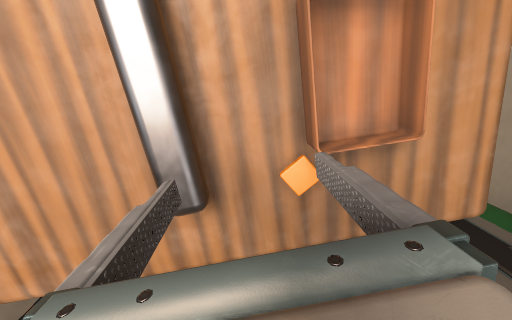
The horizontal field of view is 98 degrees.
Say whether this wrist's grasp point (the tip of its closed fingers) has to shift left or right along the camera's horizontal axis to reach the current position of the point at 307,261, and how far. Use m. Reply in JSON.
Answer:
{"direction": "right", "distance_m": 0.024}

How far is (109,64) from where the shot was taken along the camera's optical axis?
0.879 feet

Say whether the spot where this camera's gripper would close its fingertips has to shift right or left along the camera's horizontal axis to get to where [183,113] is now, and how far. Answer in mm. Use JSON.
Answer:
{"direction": "left", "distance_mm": 75}

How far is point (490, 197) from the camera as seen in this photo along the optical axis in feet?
4.456

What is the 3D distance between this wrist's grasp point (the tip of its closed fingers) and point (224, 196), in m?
0.130

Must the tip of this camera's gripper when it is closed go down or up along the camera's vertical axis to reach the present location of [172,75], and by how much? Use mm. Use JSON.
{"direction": "up", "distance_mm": 109}

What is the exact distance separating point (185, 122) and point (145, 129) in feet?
0.143

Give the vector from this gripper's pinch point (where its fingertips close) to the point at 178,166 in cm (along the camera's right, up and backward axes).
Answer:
(-8.3, 0.9, -5.6)

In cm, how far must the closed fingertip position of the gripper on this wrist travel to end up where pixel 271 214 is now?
15.2

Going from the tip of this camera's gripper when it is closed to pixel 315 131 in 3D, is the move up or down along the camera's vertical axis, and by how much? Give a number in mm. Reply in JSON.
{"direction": "up", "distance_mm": 50}

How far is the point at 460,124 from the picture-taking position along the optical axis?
1.034 feet

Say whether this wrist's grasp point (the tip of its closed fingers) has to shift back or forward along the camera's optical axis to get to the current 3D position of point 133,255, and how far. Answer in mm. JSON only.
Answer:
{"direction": "back", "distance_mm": 85}

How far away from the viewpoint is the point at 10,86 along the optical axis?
269mm

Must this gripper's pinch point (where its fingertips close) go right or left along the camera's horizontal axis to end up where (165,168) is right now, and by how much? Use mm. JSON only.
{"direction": "left", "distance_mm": 98}

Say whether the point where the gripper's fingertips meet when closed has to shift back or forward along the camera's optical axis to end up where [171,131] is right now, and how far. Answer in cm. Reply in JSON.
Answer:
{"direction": "forward", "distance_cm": 4.4}

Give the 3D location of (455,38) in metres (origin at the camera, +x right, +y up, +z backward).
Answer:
(0.252, 0.153, -0.282)

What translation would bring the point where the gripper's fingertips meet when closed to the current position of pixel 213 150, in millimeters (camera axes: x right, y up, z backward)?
(-50, 30, -98)

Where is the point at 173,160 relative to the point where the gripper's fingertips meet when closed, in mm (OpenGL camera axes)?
(-88, 16, -53)

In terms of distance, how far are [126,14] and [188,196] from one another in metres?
0.199
